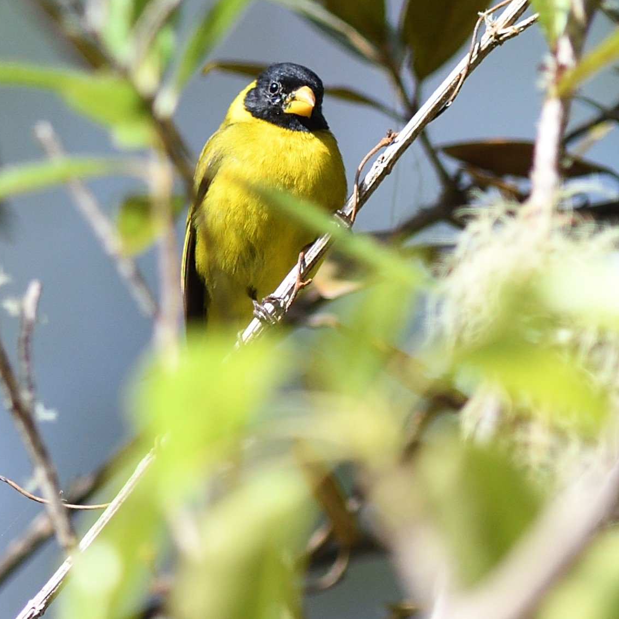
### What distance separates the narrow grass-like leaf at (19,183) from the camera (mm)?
491 mm

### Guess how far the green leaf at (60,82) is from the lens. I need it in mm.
469 mm

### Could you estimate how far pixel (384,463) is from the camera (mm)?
453 mm

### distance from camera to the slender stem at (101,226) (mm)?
503 mm

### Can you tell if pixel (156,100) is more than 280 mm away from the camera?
yes

